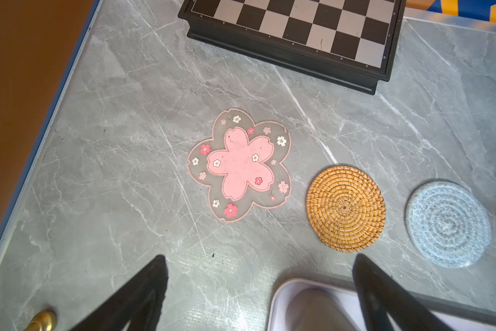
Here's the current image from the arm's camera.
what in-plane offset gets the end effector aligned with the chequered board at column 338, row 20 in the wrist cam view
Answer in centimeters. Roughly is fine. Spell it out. Right eleven centimetres, up thirteen centimetres.
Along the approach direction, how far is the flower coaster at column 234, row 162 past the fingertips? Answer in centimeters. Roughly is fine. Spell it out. Eighteen centimetres.
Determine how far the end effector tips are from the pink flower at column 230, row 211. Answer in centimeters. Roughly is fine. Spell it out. Eighteen centimetres.
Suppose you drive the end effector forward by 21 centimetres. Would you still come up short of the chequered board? Yes.
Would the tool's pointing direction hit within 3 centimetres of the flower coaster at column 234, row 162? No.
